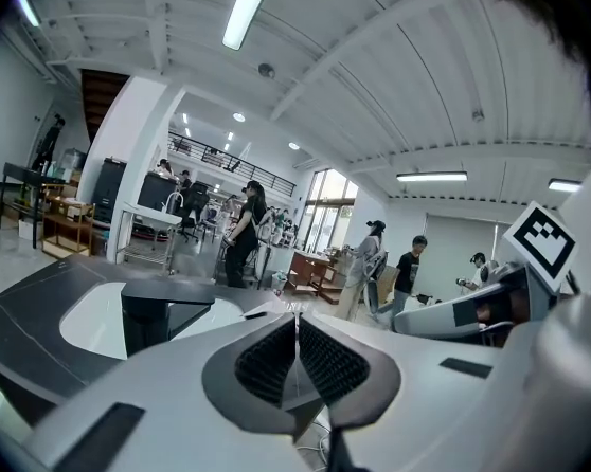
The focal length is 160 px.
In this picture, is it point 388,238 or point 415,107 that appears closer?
point 415,107

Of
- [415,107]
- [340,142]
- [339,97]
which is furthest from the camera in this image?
[340,142]

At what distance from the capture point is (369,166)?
267.7 cm

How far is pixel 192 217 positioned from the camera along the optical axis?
2594mm

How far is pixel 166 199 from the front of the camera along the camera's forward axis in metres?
1.960

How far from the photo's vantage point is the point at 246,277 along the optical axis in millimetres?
2489

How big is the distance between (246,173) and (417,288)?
24.498 feet

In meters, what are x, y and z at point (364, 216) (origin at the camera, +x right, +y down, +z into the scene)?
(2.065, -0.581, 4.530)

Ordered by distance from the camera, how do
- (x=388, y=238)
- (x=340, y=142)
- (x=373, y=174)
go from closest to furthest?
(x=340, y=142) < (x=373, y=174) < (x=388, y=238)

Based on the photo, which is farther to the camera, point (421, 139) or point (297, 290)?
point (297, 290)

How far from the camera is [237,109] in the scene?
1.935 metres

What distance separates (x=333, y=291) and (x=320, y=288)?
368 millimetres

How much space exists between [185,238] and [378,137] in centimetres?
375.8

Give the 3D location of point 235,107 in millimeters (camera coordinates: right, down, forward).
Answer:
(-879, -1899, 1893)

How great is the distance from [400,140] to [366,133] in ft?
1.701

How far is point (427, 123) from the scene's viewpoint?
4.561 ft

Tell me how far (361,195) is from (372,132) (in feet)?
9.388

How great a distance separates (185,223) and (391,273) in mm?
4647

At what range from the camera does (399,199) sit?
12.464 feet

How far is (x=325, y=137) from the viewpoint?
2509 millimetres

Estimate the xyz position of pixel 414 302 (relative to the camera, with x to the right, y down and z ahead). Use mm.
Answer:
(2419, 1352, 2691)

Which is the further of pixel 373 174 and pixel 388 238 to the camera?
pixel 388 238

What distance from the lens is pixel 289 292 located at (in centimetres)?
274.8
